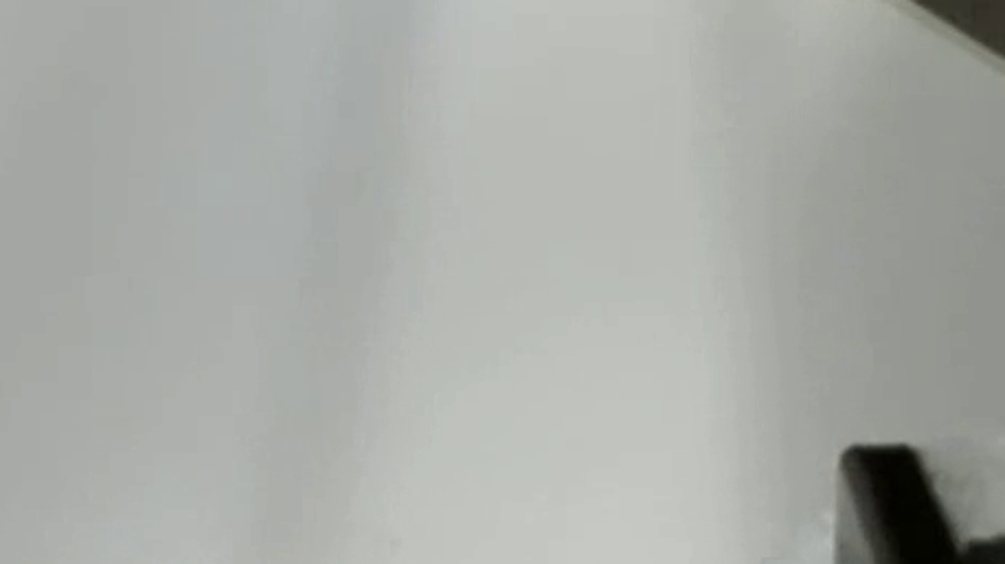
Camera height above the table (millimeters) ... 229
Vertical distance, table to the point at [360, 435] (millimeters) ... 0
